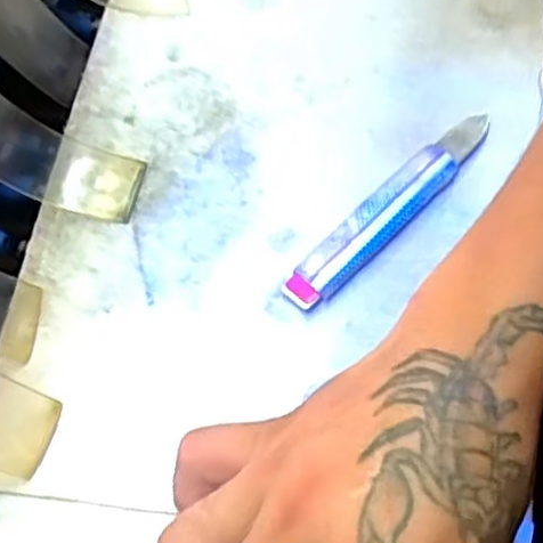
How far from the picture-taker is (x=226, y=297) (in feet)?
1.45

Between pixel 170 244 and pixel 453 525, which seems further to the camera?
pixel 170 244

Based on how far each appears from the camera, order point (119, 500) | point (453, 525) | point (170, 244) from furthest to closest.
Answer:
point (170, 244) → point (119, 500) → point (453, 525)

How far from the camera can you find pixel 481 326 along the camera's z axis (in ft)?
0.82

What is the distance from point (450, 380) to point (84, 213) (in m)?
0.29

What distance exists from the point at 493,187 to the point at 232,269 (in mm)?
162

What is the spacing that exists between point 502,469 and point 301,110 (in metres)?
0.30

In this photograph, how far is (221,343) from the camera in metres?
0.43

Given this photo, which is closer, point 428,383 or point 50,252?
point 428,383

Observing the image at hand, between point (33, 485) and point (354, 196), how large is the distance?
9.22 inches

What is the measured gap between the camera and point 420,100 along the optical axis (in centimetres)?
48.2

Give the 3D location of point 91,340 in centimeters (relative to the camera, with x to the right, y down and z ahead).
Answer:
(-9.7, 3.8, 43.9)

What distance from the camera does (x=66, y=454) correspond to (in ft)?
1.36

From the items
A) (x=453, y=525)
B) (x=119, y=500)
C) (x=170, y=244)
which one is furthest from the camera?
(x=170, y=244)

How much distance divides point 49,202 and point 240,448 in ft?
0.81

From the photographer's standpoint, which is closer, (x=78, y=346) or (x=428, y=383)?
(x=428, y=383)

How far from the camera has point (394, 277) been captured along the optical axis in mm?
431

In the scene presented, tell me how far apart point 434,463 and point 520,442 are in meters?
0.03

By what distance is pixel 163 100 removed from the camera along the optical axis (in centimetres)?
49.7

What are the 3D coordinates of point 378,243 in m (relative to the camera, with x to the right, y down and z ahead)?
(0.061, -0.016, 0.434)

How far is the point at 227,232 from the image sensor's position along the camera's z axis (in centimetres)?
45.7

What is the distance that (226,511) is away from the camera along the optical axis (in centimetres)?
25.4

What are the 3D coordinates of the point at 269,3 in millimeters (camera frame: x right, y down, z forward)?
(0, -177, 522)
